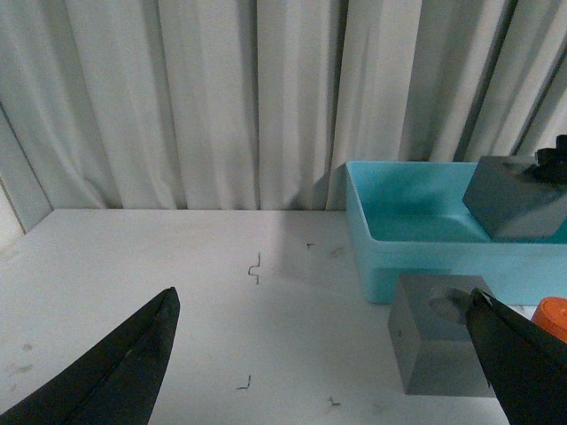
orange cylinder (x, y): (553, 317)
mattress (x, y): can't see any mattress
